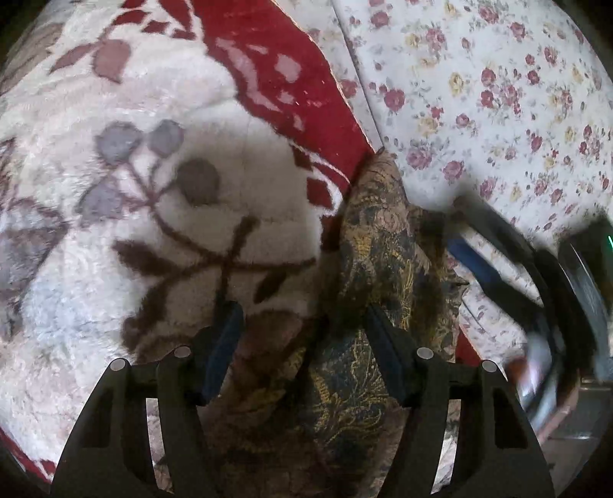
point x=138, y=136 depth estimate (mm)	76
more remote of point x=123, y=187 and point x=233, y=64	point x=233, y=64
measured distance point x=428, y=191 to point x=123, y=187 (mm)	305
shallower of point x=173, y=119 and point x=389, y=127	point x=173, y=119
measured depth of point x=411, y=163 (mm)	246
